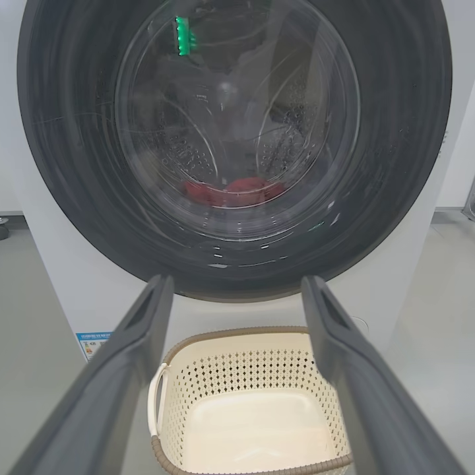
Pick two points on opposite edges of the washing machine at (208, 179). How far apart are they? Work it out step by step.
True size ≈ 53.7 cm
Opposite edges: (13, 179), (441, 179)
Size in the image = 441 - 13 = 428 px
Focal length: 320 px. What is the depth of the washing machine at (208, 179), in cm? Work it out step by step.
Distance from the camera = focal length · true size / size in the image = 320 · 53.7 / 428 = 40.1 cm
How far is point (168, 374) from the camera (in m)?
0.460
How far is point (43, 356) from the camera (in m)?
0.636
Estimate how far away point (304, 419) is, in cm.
51.4
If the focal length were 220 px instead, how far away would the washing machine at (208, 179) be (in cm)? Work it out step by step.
Distance from the camera = focal length · true size / size in the image = 220 · 53.7 / 428 = 27.6 cm
